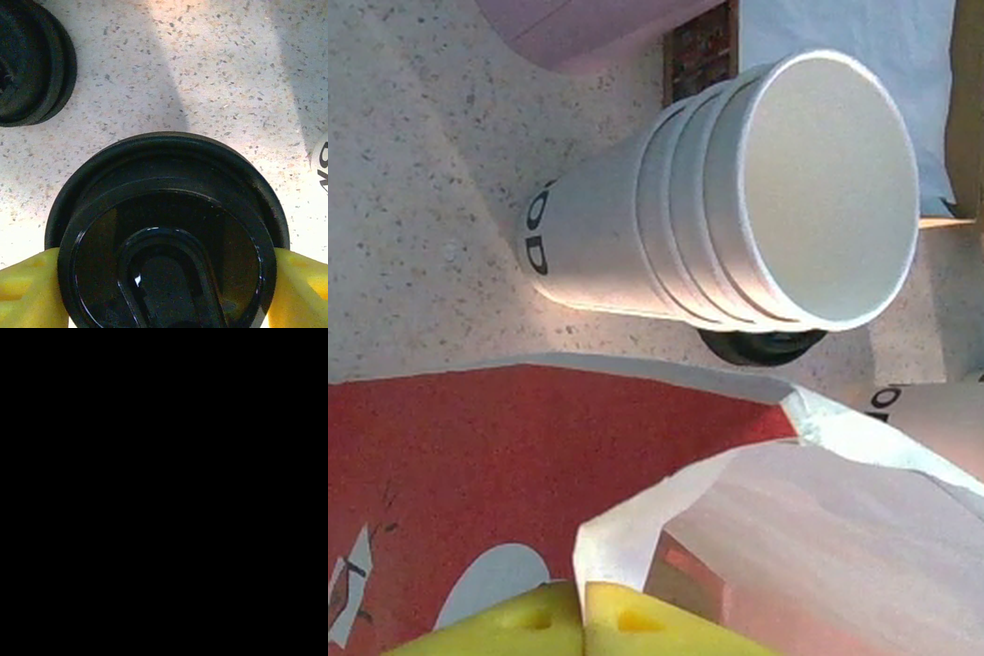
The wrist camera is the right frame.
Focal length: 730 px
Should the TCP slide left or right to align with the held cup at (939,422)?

Right.

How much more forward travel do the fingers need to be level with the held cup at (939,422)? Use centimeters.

28.1 cm.

